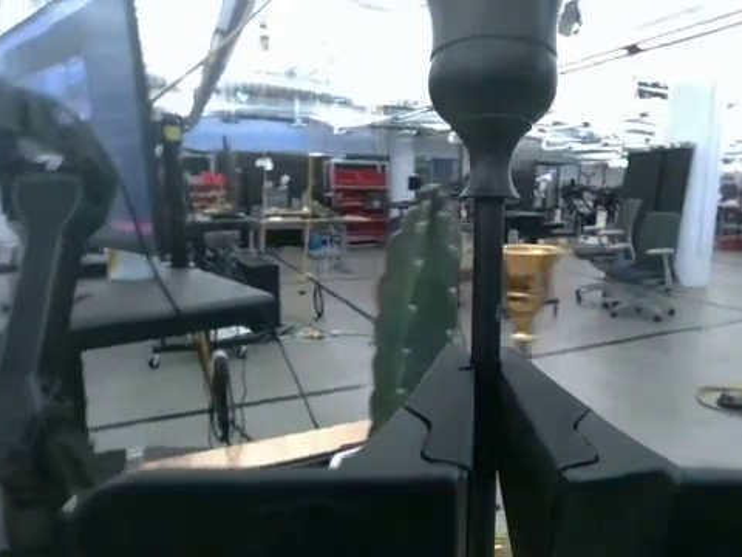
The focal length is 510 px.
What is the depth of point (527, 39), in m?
0.093
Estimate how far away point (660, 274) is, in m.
4.595
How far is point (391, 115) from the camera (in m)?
5.253
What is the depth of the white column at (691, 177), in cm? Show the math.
Actual span ≈ 193.2 cm
Endpoints: (687, 285), (695, 84)
Span in the image = √((695 − 687)² + (285 − 84)²) = 201 px
Depth = focal length × actual span ÷ span in the image = 510 × 193.2 ÷ 201 = 490.2 cm
